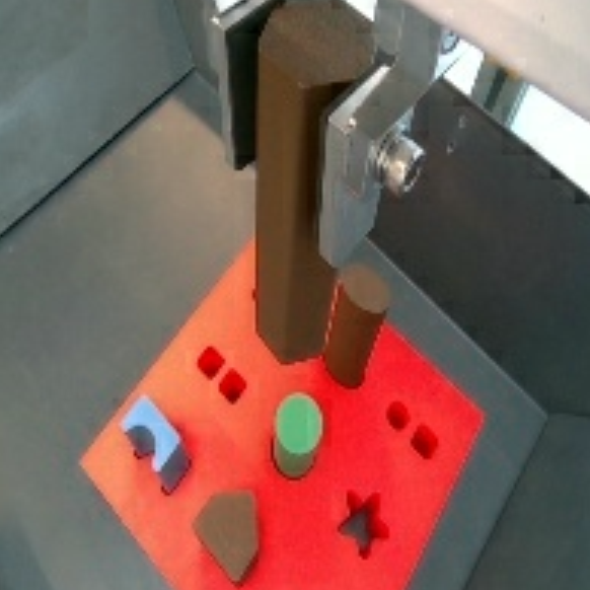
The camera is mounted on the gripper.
Depth estimate for pixel (138, 111), please.
[A] 946 mm [B] 185 mm [C] 549 mm [D] 318 mm
Answer:
C
How far does the camera sit from pixel (469, 372)?
[A] 223 mm [B] 1953 mm [C] 460 mm [D] 948 mm
Answer:
C
How far away from the viewer does pixel (342, 190) sit?
[A] 128 mm [B] 204 mm
Answer:
A
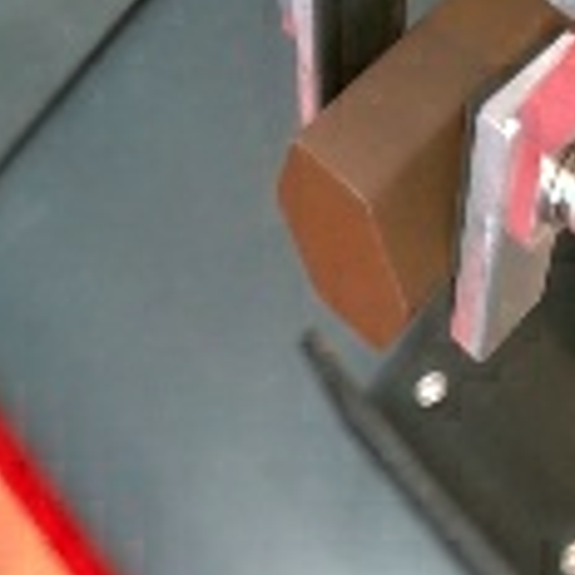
Depth estimate for pixel (7, 394), please.
[A] 376 mm [B] 638 mm
Answer:
A
How far does the camera sit from pixel (468, 47)?
[A] 230 mm [B] 83 mm [C] 138 mm
Answer:
C
How far away from the viewer does pixel (166, 230) sit?
[A] 190 mm [B] 95 mm [C] 381 mm [D] 761 mm
Answer:
C
